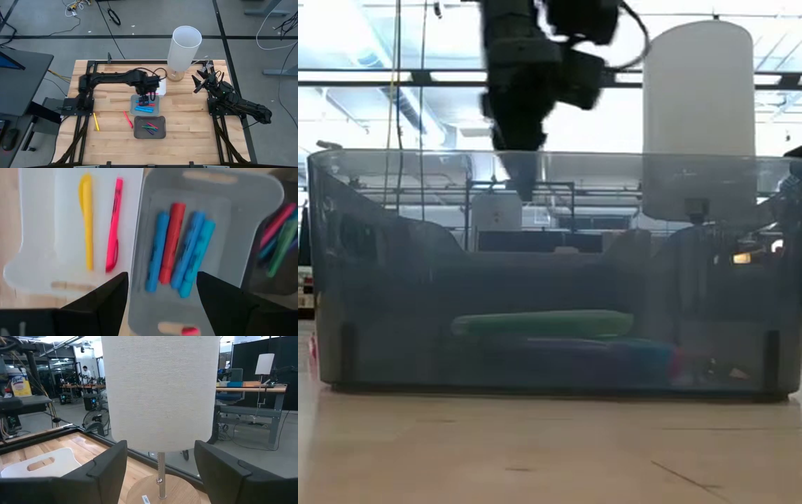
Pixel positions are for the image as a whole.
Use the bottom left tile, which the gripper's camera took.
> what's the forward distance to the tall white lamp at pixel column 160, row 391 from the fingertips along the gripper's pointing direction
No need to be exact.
Looks like 0.08 metres.
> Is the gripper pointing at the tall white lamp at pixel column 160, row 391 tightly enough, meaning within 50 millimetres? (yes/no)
Yes.
